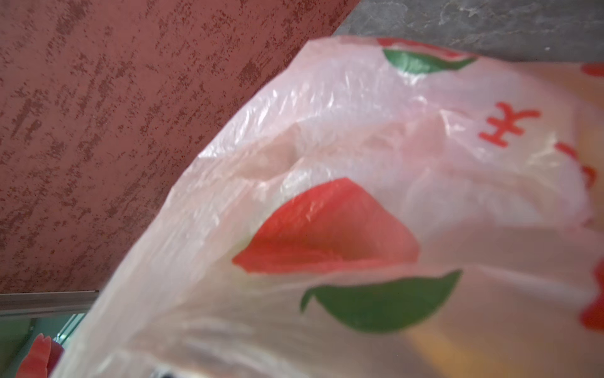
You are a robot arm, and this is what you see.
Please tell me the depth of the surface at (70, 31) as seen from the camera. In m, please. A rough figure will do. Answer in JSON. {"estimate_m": 0.24}
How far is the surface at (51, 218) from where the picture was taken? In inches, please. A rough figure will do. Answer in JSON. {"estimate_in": 14}
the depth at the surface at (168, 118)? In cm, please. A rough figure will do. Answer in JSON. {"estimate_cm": 34}
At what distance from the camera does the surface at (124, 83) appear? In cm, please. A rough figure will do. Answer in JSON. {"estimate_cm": 29}
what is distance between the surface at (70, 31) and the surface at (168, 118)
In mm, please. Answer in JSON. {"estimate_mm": 131}
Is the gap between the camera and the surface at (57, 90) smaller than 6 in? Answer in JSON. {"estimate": false}
